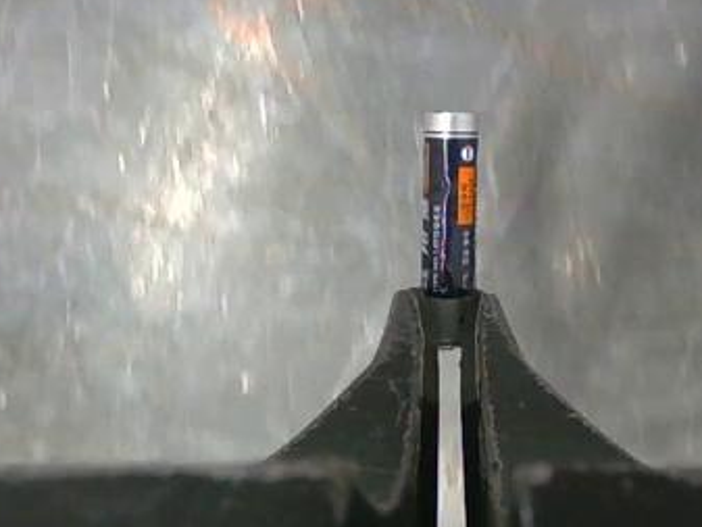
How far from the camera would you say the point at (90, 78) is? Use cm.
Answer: It's roughly 20.5 cm from the lens.
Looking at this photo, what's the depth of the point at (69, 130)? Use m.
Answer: It's roughly 0.208 m from the lens.
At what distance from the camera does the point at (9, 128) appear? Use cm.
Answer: Somewhere near 21.0 cm.
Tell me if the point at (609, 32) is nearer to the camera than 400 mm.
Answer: Yes.
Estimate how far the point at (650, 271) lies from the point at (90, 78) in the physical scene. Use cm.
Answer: 14.5 cm
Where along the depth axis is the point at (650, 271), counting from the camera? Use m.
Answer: Estimated at 0.194 m.
